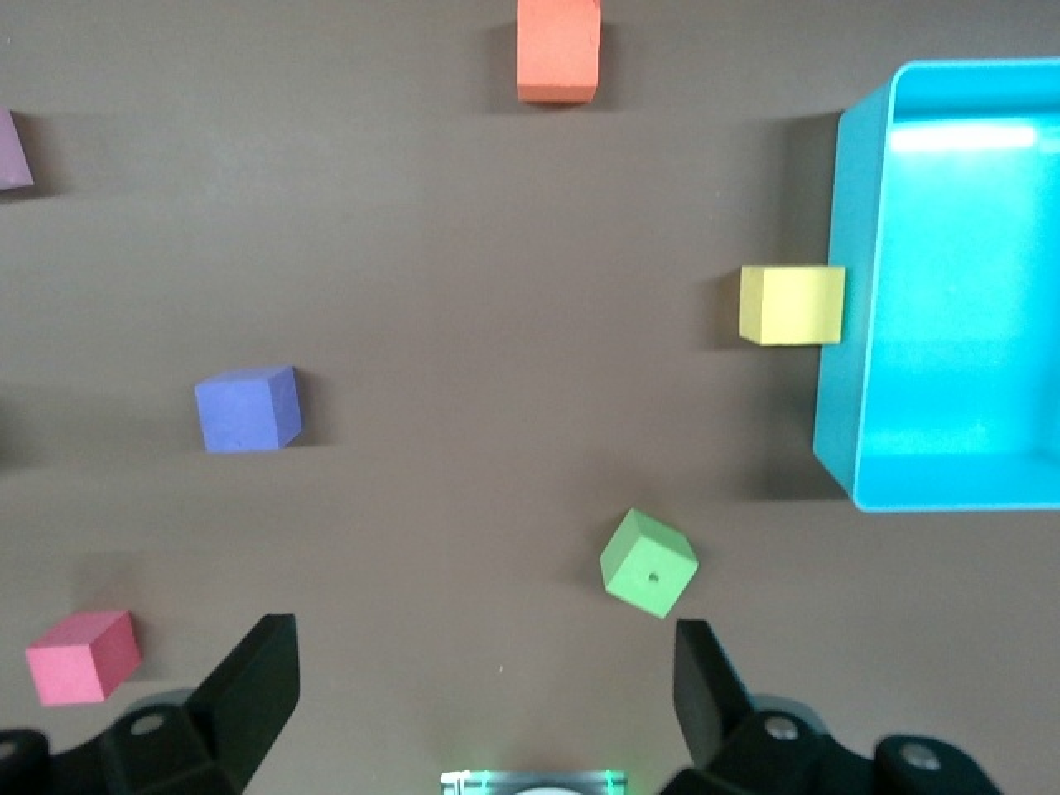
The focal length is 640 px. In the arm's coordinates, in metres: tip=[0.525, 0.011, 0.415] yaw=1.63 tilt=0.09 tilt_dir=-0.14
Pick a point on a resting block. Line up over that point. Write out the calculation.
Resting block: at (650, 563)
Spot straight below the gripper: (525, 369)
Offset right in the image ~ 0.107 m
Offset up in the image ~ -0.162 m
Image right, in the arm's axes = (cos(yaw), sin(yaw)) = (cos(1.63), sin(1.63)) = (-0.059, 0.998)
Image up, in the arm's axes = (-sin(yaw), cos(yaw)) = (-0.998, -0.059)
Move = offset right * image right + offset up * image up = 0.107 * (-0.059, 0.998) + (-0.162) * (-0.998, -0.059) = (0.155, 0.116) m
Target = tip + move = (0.525, 0.011) + (0.155, 0.116) = (0.680, 0.127) m
Length of the move = sqrt(0.155**2 + 0.116**2) = 0.194 m
Lined up before moving (within 0.02 m)? 0.194 >= 0.02, so no
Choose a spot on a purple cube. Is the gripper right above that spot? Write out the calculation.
Purple cube: at (249, 406)
Spot straight below the gripper: (525, 369)
Offset right in the image ~ -0.226 m
Offset up in the image ~ -0.019 m
Image right, in the arm's axes = (cos(yaw), sin(yaw)) = (cos(1.63), sin(1.63)) = (-0.059, 0.998)
Image up, in the arm's axes = (-sin(yaw), cos(yaw)) = (-0.998, -0.059)
Move = offset right * image right + offset up * image up = -0.226 * (-0.059, 0.998) + (-0.019) * (-0.998, -0.059) = (0.032, -0.224) m
Target = tip + move = (0.525, 0.011) + (0.032, -0.224) = (0.557, -0.213) m
Length of the move = sqrt(0.032**2 + (-0.224)**2) = 0.226 m
Lined up (within 0.02 m)? 0.226 >= 0.02, so no
